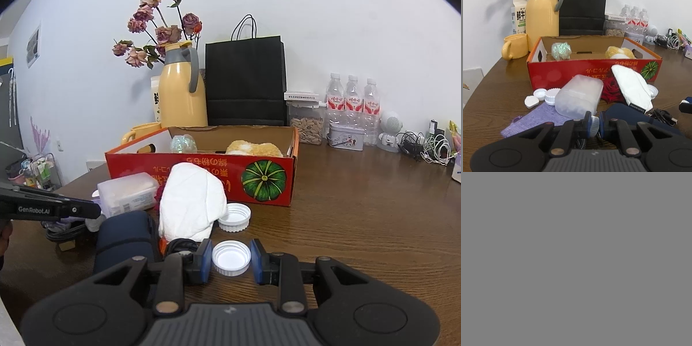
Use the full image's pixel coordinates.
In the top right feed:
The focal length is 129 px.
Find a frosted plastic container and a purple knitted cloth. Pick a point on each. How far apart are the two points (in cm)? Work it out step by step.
Frosted plastic container: at (579, 96), depth ≈ 19.3 cm
Purple knitted cloth: at (534, 120), depth ≈ 17.3 cm
Gap across the image ≈ 7.6 cm
Depth gap = 19.3 − 17.3 = 2.0 cm
Distance = √(gap across the image² + depth gap²) = √(7.6² + 2.0²) = 7.9 cm
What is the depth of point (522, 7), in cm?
41.4
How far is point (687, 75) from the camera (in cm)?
42.2
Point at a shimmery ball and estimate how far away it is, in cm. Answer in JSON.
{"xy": [561, 51], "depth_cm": 36.7}
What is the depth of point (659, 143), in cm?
6.2
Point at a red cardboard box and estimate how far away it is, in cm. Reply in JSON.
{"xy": [569, 72], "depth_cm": 25.3}
